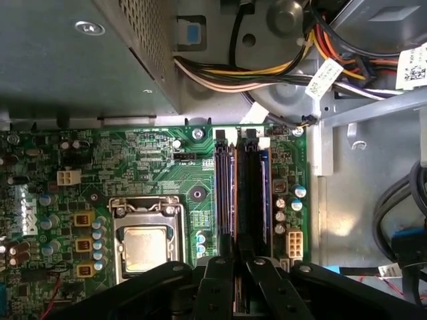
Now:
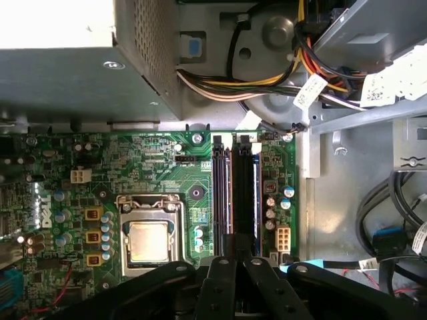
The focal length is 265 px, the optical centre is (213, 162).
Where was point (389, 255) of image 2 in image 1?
[413, 260]
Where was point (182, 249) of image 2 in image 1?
[183, 256]
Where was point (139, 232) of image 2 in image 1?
[134, 238]
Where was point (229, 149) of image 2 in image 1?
[233, 144]
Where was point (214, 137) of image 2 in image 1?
[217, 131]
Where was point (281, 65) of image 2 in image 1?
[289, 52]
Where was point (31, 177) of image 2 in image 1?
[13, 179]
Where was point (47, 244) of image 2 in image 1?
[33, 253]
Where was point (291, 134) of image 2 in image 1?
[301, 127]
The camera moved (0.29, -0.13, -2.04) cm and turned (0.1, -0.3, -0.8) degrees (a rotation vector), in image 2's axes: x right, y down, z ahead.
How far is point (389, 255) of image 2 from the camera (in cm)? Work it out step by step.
Same point in image 1: (413, 260)
Lens distortion: small
Corrected for the turn = (413, 260) rotated by (-0.1, 0.3, 0.8) degrees = (414, 264)
Shift in x = 414 − 389 = 25 px
Pixels from centre = 414 − 213 = 201 px
Depth = (focal length × move right − pixels from centre × move ahead) ÷ shift = (265 × 0.29 − 201 × (-2.04)) ÷ 25 = (76.85 − (-410.04)) ÷ 25 = 486.89 ÷ 25 = 19.5 cm
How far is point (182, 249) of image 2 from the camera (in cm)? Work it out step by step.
Same point in image 1: (183, 256)
Lens distortion: small
Corrected for the turn = (183, 256) rotated by (-0.1, 0.3, 0.8) degrees = (183, 256)
Shift in y = 256 − 249 = 7 px, too small to triangulate
Depth by eye ≈ 20.9 cm
